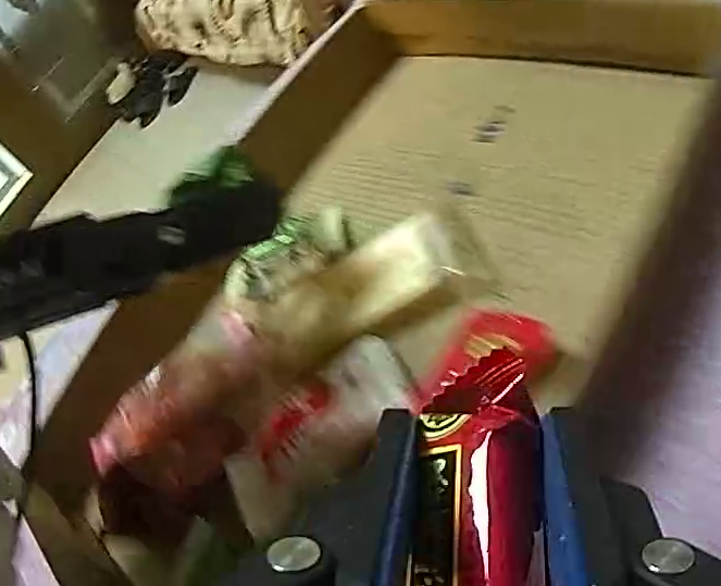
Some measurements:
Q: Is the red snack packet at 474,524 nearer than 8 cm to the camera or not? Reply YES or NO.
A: NO.
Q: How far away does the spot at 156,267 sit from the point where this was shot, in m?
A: About 0.167 m.
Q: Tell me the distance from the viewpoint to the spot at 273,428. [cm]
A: Roughly 22.0 cm from the viewpoint.
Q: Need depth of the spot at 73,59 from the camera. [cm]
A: 273.5 cm or so.
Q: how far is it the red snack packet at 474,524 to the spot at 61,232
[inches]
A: Just about 4.3 in.
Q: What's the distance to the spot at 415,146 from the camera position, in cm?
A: About 29.6 cm.
